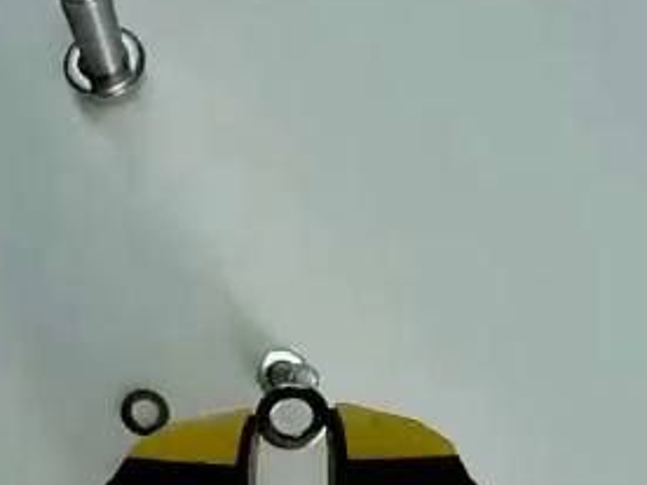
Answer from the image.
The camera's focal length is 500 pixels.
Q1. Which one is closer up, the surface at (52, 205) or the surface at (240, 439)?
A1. I'd say the surface at (240, 439).

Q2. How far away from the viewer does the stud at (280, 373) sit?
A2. 18.9 cm, roughly.

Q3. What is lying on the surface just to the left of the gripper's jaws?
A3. A small dark ring

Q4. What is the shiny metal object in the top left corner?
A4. A metal stud or bolt with a round base

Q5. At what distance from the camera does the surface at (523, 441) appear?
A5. The camera is 20.7 cm from the surface at (523, 441).

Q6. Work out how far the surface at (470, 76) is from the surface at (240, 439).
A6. I'd say 22.1 cm.

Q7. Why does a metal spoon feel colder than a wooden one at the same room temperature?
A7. Metal conducts heat away from your hand faster than wood does.

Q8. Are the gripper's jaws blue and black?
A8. No, they are yellow and black.

